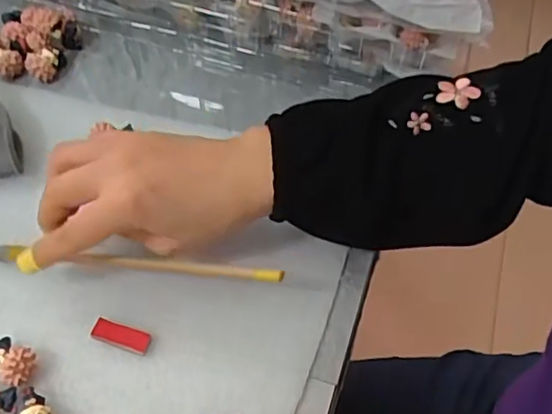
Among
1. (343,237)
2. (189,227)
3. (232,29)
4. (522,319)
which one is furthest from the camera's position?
(522,319)

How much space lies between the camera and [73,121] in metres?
0.456

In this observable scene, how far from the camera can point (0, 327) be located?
1.173ft

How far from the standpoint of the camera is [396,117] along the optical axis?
344mm

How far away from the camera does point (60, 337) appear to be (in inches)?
13.88

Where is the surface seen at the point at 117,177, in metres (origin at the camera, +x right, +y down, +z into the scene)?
(-0.080, -0.015, 0.313)

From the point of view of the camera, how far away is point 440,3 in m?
0.390

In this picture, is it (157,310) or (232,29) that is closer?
(157,310)

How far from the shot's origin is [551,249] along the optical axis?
58.3 cm

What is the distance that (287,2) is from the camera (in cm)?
44.5

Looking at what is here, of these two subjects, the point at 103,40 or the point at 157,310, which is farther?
the point at 103,40

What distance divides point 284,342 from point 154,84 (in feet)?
0.758

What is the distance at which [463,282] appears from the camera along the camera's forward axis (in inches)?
24.85

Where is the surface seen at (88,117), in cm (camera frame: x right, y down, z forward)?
(-13.8, -6.6, 45.7)

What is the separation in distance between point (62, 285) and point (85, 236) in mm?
65

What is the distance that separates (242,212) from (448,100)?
0.460 feet

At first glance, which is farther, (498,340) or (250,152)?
(498,340)

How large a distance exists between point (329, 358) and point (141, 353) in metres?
0.109

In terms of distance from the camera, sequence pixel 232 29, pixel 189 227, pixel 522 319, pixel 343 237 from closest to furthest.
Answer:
pixel 189 227 < pixel 343 237 < pixel 232 29 < pixel 522 319

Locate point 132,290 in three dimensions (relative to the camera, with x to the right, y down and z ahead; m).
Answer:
(-0.087, 0.051, 0.369)

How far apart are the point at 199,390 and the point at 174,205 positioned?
0.106 metres

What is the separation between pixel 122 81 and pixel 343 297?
246 millimetres

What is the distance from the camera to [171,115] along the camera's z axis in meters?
0.450
